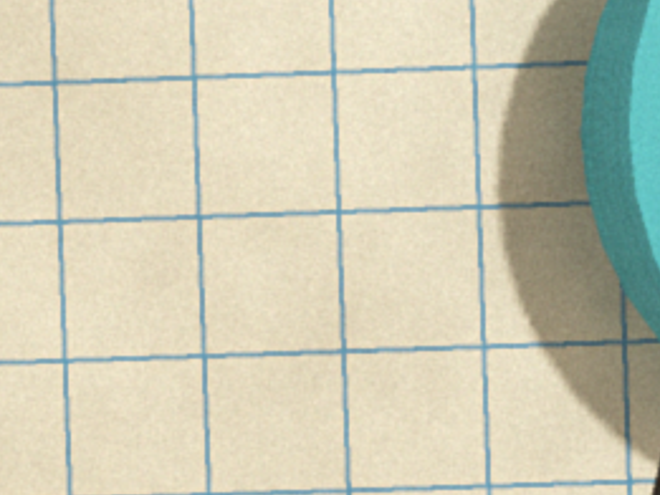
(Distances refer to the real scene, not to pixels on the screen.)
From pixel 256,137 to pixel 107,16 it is 3 centimetres.
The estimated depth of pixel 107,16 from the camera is 19 centimetres.
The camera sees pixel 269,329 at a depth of 20 centimetres.
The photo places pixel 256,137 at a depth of 20 centimetres.
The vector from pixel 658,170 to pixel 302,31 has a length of 6 centimetres.
